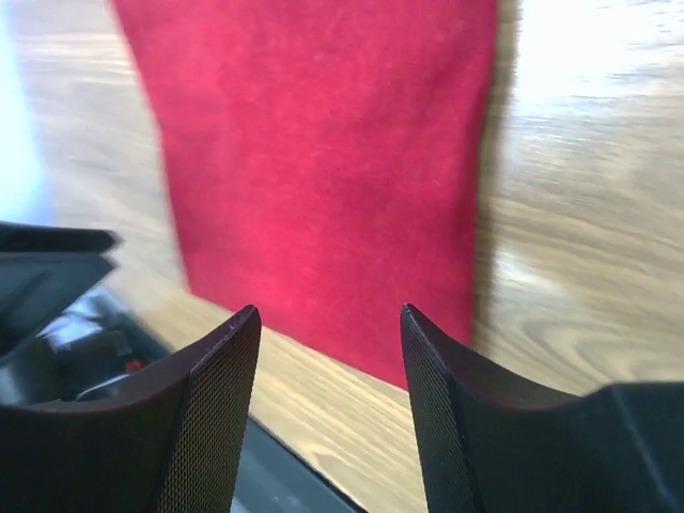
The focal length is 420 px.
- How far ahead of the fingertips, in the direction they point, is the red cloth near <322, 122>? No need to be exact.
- 12 centimetres
